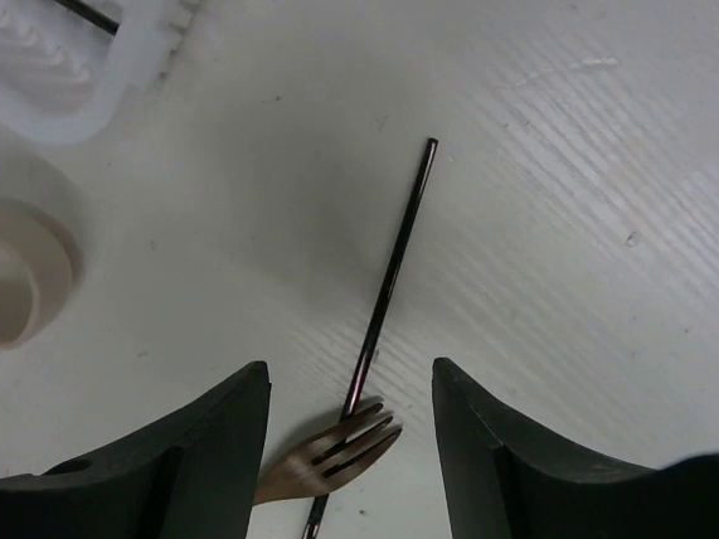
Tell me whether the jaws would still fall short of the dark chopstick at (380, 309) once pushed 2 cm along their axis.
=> yep
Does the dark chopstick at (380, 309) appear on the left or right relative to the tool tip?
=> right
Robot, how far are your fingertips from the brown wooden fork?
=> roughly 6.5 cm
